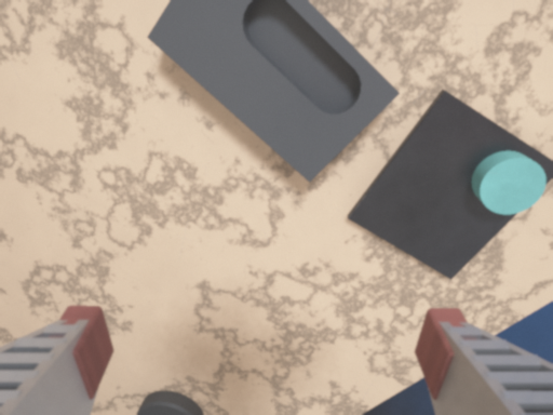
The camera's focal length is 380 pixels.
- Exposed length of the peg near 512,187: 2.0 cm
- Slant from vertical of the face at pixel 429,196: 90 deg
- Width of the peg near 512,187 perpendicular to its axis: 4.8 cm
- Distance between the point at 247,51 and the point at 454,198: 21.4 cm
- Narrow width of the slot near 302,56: 3.8 cm
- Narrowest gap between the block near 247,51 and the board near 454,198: 3.4 cm
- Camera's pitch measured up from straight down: 26 deg
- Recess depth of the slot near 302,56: 1.9 cm
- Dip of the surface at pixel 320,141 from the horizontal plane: 0 deg
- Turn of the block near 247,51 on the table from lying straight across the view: 41 deg
